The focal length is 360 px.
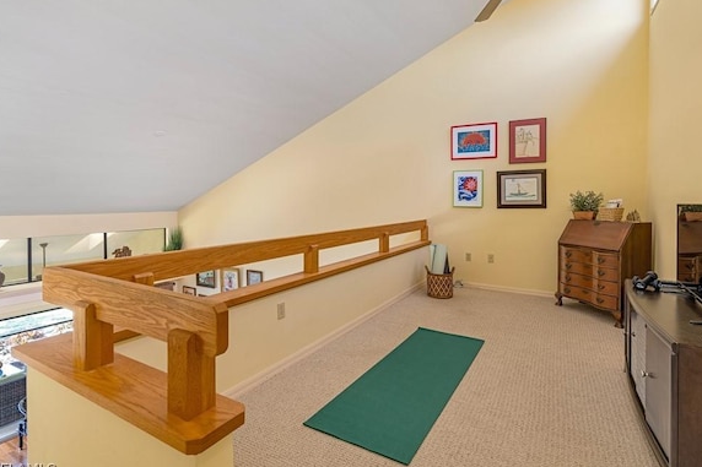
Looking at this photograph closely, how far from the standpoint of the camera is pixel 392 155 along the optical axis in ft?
16.8

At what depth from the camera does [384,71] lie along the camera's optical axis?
4915 mm

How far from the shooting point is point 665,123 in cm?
292

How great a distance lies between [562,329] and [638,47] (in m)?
3.06

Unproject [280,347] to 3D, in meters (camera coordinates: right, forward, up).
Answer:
(-0.49, 2.54, -0.79)

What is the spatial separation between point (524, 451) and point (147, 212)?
23.9ft

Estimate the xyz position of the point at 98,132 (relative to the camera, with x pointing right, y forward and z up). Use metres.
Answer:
(-2.88, 4.17, 1.16)

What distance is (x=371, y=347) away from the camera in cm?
289

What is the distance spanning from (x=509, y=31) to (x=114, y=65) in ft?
14.1

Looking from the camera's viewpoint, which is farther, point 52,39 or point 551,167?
point 551,167

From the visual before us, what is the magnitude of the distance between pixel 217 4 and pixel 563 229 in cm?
416

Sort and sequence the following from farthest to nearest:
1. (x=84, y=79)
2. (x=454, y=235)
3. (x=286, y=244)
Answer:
1. (x=454, y=235)
2. (x=84, y=79)
3. (x=286, y=244)

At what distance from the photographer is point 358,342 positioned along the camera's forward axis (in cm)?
299

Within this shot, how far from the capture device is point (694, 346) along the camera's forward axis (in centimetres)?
132

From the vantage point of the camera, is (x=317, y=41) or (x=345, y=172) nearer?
(x=317, y=41)

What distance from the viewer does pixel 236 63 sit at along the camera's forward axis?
151 inches

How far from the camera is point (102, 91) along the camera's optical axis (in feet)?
11.6

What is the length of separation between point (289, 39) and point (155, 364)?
130 inches

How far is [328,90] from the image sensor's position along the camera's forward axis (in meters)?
4.92

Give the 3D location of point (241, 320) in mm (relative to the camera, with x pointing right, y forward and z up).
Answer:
(-668, 2236, -531)

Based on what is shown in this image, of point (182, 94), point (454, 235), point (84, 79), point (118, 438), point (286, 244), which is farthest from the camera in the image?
point (454, 235)

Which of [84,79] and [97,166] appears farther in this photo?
[97,166]

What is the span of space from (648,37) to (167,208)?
7.91 meters
